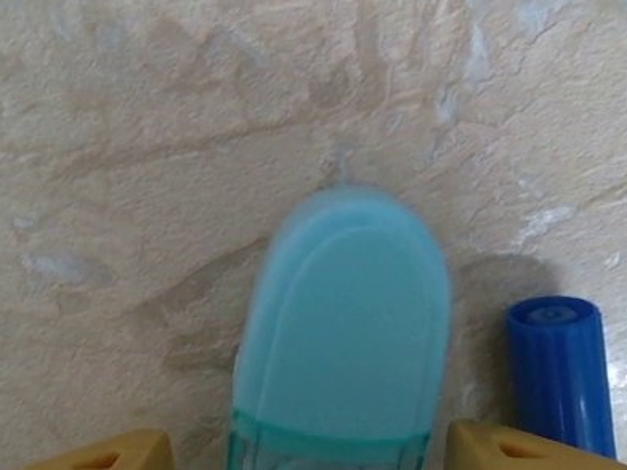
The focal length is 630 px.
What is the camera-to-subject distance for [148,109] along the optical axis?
0.088 meters

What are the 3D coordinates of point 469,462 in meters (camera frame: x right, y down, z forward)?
(0.020, 0.029, 0.081)

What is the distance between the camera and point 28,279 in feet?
0.306

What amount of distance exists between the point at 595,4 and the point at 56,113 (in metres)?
0.078

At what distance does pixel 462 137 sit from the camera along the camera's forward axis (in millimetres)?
92

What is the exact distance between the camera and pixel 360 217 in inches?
3.11

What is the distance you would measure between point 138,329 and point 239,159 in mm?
31

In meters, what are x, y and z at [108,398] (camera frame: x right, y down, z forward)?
(-0.032, 0.026, 0.098)

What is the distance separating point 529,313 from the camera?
9.3 cm

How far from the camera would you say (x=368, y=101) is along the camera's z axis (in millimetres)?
90

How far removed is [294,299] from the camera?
0.080m

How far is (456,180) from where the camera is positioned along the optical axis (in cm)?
9.3

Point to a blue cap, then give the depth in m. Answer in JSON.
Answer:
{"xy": [562, 380], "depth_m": 0.090}

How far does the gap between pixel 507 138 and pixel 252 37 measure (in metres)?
0.040

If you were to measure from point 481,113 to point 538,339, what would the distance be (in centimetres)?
3.3
